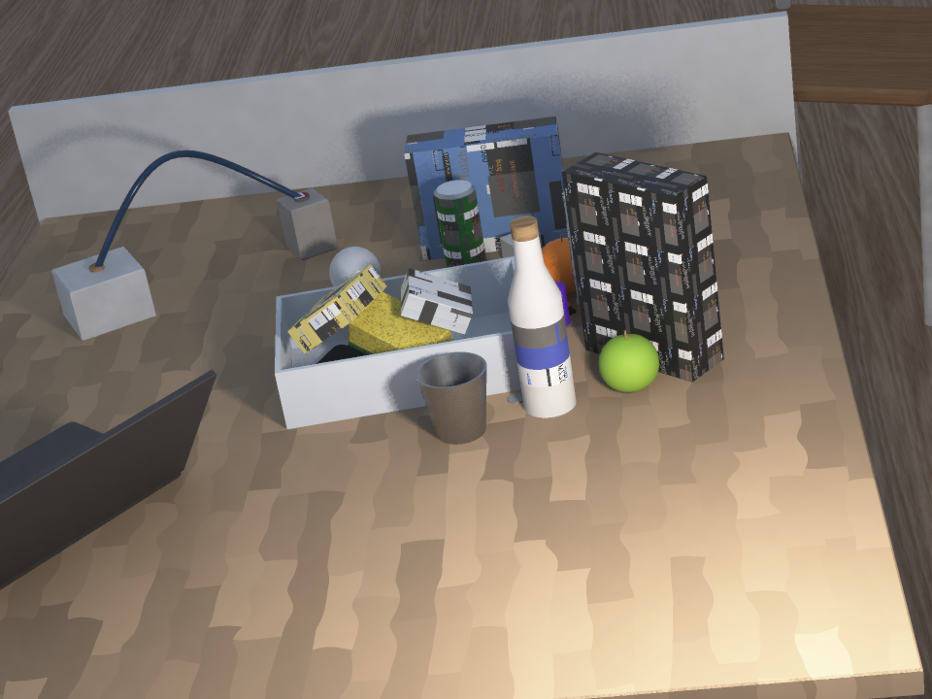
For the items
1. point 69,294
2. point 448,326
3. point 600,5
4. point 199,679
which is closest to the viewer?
point 199,679

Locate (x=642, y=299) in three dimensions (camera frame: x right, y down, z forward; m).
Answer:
(0.200, -0.057, 2.148)

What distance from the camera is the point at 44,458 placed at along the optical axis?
7.203ft

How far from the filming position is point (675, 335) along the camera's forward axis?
213.6cm

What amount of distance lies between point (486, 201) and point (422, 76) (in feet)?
1.04

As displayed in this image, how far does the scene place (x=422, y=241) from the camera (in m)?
2.53

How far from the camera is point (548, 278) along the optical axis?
207.0cm

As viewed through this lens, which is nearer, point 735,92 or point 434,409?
point 434,409

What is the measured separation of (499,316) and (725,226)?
35.2 centimetres

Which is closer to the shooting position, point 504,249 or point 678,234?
point 678,234

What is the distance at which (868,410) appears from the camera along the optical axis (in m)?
3.23

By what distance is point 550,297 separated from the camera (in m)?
2.07

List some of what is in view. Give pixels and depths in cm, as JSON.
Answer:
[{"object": "bottle", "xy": [539, 327], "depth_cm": 207.6}]

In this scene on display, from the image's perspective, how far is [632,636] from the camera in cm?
176.1

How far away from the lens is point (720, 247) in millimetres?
2444

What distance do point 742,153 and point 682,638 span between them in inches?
43.67

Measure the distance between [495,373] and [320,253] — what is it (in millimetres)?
509

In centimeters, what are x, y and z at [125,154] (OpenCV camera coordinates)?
(-50.6, -29.0, 281.2)
